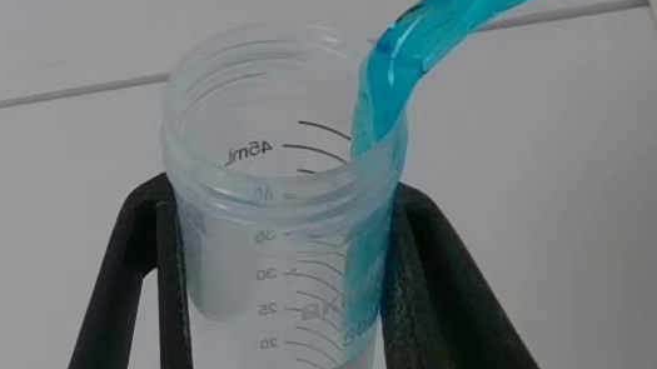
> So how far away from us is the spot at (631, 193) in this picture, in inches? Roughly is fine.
About 15 in from the camera.
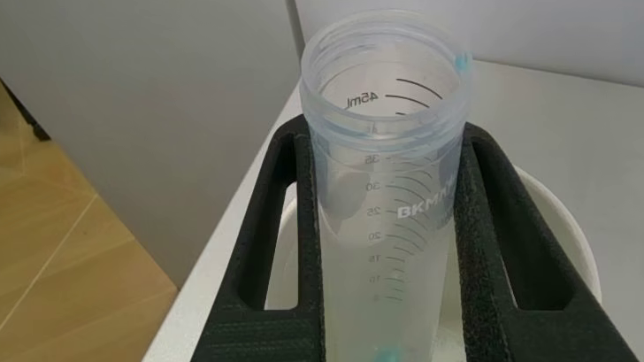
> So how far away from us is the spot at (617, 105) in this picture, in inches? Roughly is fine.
About 11 in from the camera.
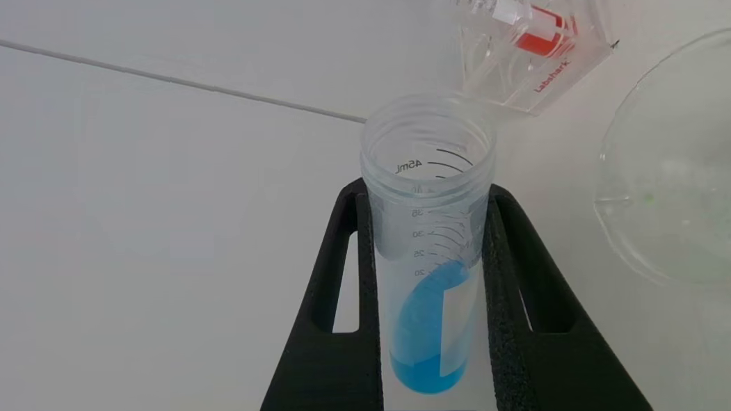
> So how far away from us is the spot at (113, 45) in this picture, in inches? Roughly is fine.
About 15 in from the camera.
